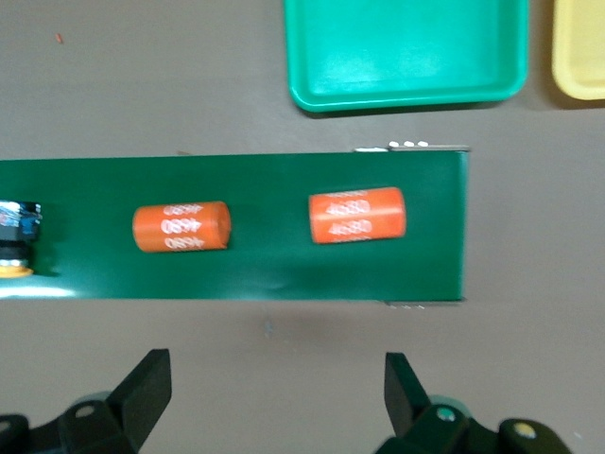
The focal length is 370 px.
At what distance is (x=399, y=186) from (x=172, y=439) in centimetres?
43.5

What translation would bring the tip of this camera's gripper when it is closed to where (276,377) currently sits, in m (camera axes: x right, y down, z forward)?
(-0.025, 0.129, 0.298)

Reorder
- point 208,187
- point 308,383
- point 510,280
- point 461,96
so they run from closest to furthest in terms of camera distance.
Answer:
point 208,187
point 461,96
point 510,280
point 308,383

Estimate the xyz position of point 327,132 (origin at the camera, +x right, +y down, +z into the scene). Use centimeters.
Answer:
(2.6, -11.0, 42.3)

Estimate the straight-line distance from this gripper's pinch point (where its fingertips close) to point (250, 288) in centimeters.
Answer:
21.2

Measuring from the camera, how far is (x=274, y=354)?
458mm

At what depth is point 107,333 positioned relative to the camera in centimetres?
46.7

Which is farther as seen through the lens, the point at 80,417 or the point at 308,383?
the point at 308,383

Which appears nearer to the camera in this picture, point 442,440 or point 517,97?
point 442,440

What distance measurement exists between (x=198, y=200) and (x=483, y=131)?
32.3cm

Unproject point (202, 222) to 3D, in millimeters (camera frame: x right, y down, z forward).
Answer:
(-93, -5, 334)

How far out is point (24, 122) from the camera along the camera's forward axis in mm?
441

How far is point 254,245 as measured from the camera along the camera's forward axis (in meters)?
0.37

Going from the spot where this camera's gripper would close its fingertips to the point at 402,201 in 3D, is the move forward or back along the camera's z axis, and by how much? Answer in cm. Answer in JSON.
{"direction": "forward", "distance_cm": 16.9}

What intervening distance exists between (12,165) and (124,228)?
0.13m

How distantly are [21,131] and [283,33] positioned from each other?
0.34 meters

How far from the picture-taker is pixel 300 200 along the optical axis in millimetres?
361

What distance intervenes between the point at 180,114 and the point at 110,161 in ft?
0.34

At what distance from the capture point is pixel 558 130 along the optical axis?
0.41m

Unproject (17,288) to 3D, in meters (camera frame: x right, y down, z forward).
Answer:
(-0.303, 0.063, 0.382)

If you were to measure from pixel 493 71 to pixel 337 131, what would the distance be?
0.605 ft

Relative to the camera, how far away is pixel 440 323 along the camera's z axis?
442 millimetres

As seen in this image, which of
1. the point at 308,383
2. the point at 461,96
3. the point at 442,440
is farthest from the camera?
the point at 308,383

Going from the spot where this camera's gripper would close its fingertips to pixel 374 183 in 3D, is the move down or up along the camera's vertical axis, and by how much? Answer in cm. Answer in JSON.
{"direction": "up", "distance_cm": 10.3}

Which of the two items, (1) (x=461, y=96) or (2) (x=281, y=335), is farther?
(2) (x=281, y=335)

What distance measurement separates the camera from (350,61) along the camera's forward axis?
16.21 inches

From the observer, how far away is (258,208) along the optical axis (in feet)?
1.19
